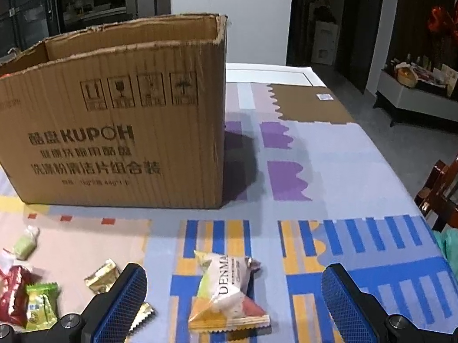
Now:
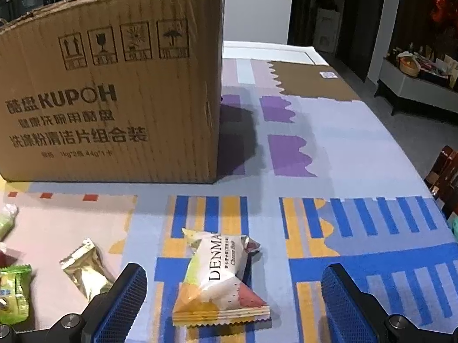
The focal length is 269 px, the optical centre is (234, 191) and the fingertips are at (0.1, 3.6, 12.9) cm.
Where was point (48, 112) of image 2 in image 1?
[69, 145]
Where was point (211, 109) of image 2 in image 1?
[217, 147]
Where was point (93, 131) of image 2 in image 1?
[111, 164]
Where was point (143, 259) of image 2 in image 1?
[158, 276]
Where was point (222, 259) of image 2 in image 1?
[229, 276]
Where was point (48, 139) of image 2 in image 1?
[69, 169]
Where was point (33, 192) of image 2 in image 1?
[53, 214]
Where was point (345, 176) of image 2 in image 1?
[338, 199]
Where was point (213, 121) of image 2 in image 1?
[219, 156]
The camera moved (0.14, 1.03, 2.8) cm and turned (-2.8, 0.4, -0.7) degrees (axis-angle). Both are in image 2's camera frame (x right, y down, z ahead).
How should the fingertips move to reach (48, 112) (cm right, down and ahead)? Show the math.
Match in image 1: (69, 145)
Lens distortion: too large to triangulate
Estimated depth ≈ 15.4 cm
Right of the camera ≈ -13.5 cm
Down from the camera ≈ -5.8 cm
Offset = (right, down, depth) - fingertips = (-13.5, -5.8, 15.4) - (0.1, 3.6, 12.9) = (-13.6, -9.4, 2.5) cm
If I closed now, would that point be between the fingertips? no
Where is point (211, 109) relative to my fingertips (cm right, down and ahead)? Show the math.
Match in image 1: (217, 147)
Lens distortion: too large to triangulate
Estimated depth ≈ 16.5 cm
Right of the camera ≈ -1.5 cm
Down from the camera ≈ -5.3 cm
Offset = (right, down, depth) - fingertips = (-1.5, -5.3, 16.5) - (0.1, 3.6, 12.9) = (-1.6, -8.9, 3.6) cm
If I closed now, would that point be between the fingertips? no
